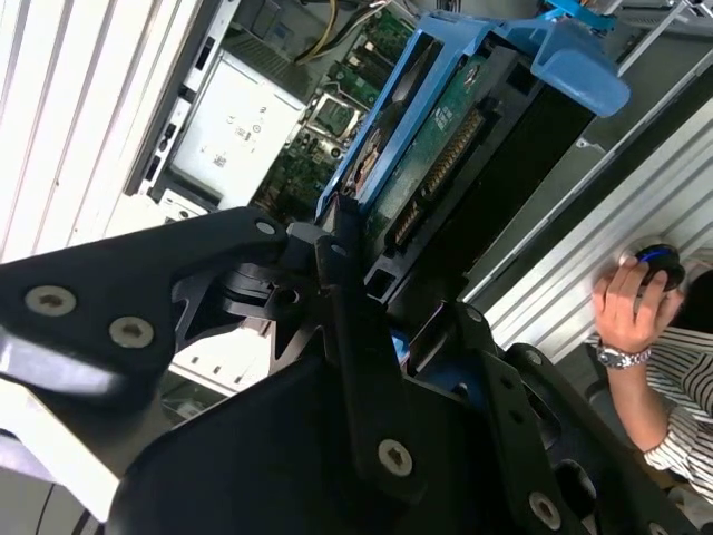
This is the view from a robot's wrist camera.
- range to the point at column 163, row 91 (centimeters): 35.2
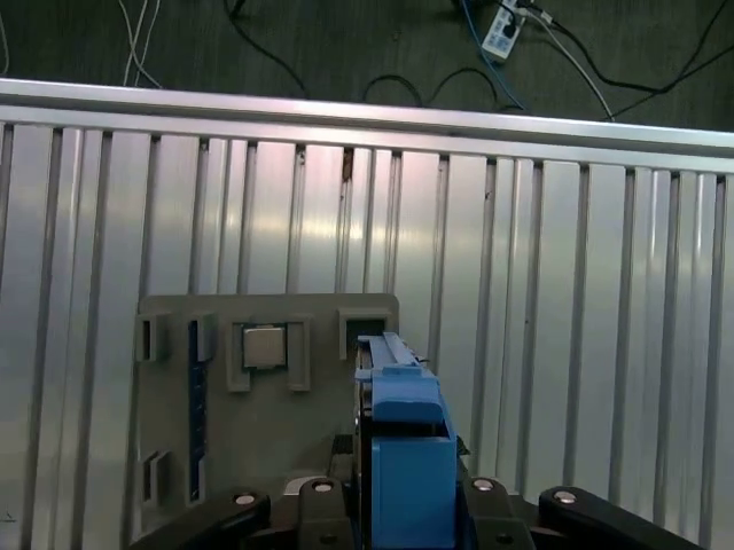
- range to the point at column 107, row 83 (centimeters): 122.2
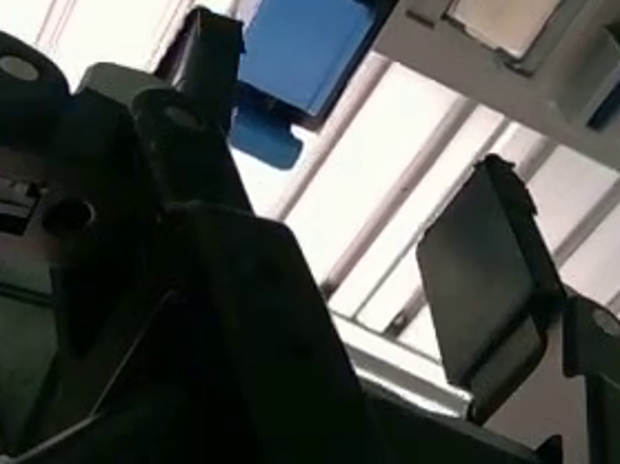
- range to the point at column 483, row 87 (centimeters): 34.6
